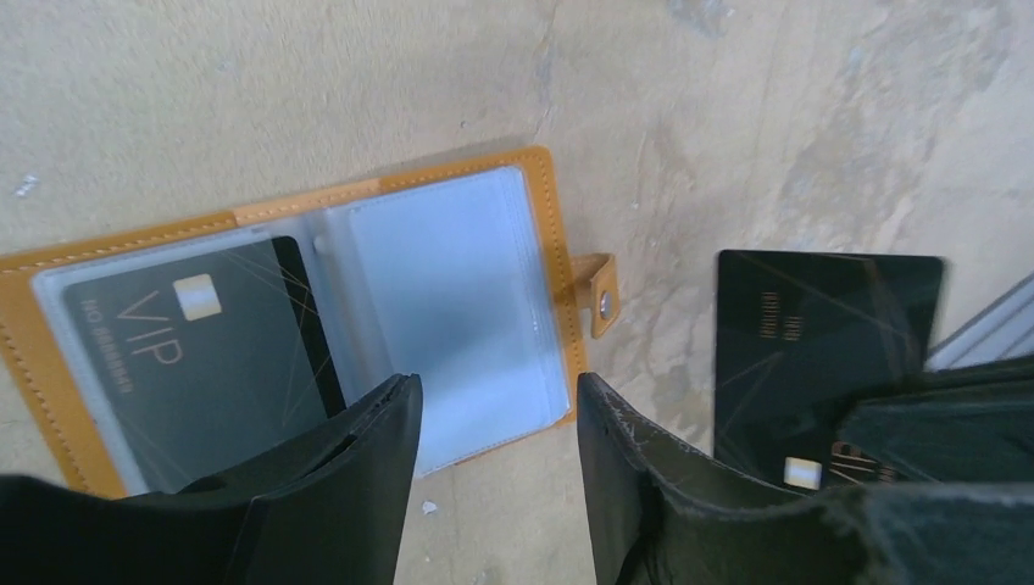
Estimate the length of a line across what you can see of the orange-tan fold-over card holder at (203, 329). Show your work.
Real size: about 17.0 cm
Edge pixels: (27, 401), (616, 282)
Apparent size = sqrt((616 - 27)^2 + (401 - 282)^2) = 601 px
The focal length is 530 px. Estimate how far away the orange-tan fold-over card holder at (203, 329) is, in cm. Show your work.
Distance from the camera = focal length * real size / apparent size = 530 * 17.0 / 601 = 15.0 cm
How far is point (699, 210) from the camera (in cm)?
23.5
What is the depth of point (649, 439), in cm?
9.4
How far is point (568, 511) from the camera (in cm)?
22.9
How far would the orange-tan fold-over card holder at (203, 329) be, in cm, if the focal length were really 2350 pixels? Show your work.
Distance from the camera = focal length * real size / apparent size = 2350 * 17.0 / 601 = 66.5 cm
